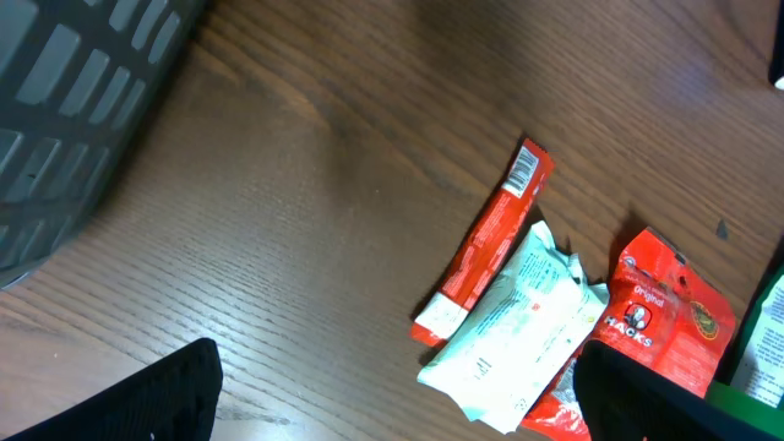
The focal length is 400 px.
What's the camera depth reading for the red snack pouch at pixel (480, 256)? I need it in cm. Digits only. 27
What's the physical length of the red snack pouch at pixel (480, 256)? I need it in cm. Digits only. 15
Tell me how wide the red snack pouch at pixel (480, 256) is. I need it in cm. Digits only. 3
